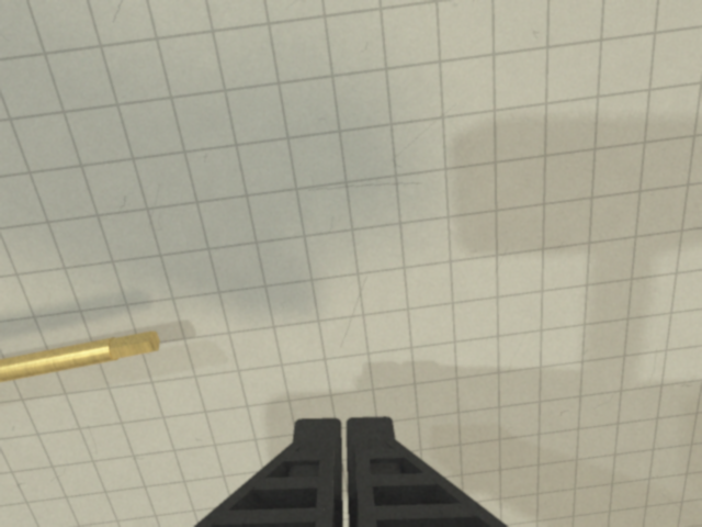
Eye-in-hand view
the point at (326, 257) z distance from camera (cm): 12.5
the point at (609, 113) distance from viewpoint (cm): 11.6
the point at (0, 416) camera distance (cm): 13.8
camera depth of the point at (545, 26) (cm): 10.8
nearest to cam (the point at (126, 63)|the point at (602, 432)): point at (126, 63)
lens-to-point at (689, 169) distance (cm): 12.1
